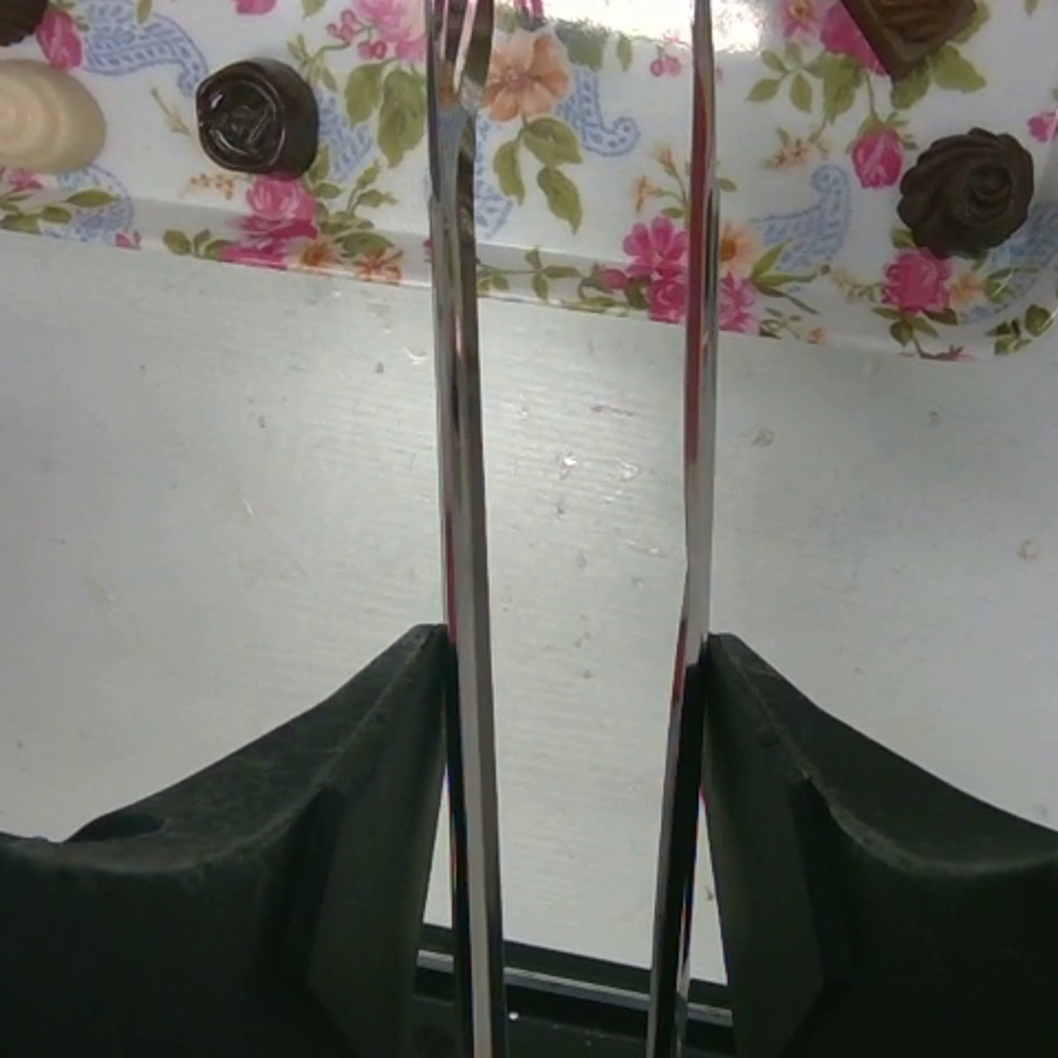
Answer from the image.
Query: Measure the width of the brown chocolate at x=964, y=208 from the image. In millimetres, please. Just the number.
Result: 29
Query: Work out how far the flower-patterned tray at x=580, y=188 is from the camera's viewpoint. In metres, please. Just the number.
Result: 0.235
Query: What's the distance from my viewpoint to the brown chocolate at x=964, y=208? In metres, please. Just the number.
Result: 0.217
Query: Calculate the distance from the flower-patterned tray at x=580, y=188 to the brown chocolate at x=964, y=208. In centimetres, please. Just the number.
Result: 9.0
